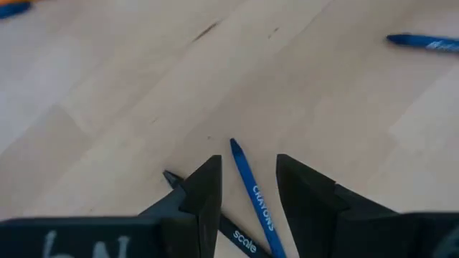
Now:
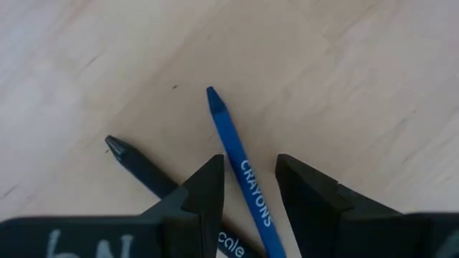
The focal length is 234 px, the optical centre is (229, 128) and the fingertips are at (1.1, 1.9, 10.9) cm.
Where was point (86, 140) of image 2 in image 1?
[148, 173]
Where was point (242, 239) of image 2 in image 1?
[254, 239]
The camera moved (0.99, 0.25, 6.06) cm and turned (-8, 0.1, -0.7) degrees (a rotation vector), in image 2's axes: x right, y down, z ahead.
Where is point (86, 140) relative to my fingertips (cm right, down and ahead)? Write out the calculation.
Same point in image 1: (148, 173)
Lens distortion: small
Without the rotation = (148, 173) rotated by (8, -0.1, 0.7) degrees = (149, 139)
Parallax in x = 149 - 86 = 63 px
Pixels from centre = 149 - 229 = -80 px
Depth = (focal length × move right - pixels from centre × move ahead) / parallax = (234 × 0.99 - (-80) × 6.06) / 63 = (231.66 - (-484.8)) / 63 = 716.46 / 63 = 11.4 cm
Right of the camera = (x - centre x) × depth / focal length = (86 - 229) × 11.4 / 234 = -7.0 cm
Down from the camera = (y - centre y) × depth / focal length = (140 - 128) × 11.4 / 234 = 0.6 cm
Offset = (right, down, depth) - fingertips = (-7.0, 0.6, 11.4) - (1.1, 1.9, 10.9) = (-8.1, -1.3, 0.5) cm
Between the fingers? no
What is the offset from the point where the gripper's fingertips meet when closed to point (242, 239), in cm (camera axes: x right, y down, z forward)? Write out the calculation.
Same point in image 1: (254, 239)
Lens distortion: small
Without the rotation = (254, 239) rotated by (8, -0.1, 0.7) degrees = (251, 201)
Parallax in y = 201 - 239 = -38 px
Pixels from centre = 201 - 128 = 73 px
Depth = (focal length × move down - pixels from centre × move ahead) / parallax = (234 × 0.25 - 73 × 6.06) / (-38) = (58.5 - 442.38) / (-38) = -383.88 / (-38) = 10.1 cm
Right of the camera = (x - centre x) × depth / focal length = (242 - 229) × 10.1 / 234 = 0.6 cm
Down from the camera = (y - centre y) × depth / focal length = (239 - 128) × 10.1 / 234 = 4.8 cm
Offset = (right, down, depth) - fingertips = (0.6, 4.8, 10.1) - (1.1, 1.9, 10.9) = (-0.5, 2.9, -0.8) cm
Between the fingers? no
